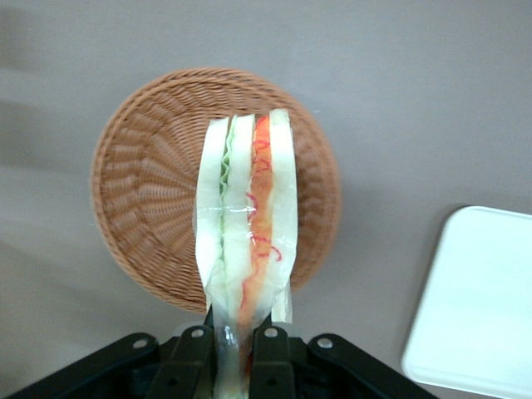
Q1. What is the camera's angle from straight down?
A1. 14°

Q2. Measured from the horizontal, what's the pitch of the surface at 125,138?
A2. 60°

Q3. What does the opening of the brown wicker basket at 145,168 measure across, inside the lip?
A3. 27.0 cm

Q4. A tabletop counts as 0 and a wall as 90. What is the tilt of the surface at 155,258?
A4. 56°

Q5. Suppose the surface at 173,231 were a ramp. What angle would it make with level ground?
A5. 3°

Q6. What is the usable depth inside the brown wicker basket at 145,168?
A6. 5.0 cm

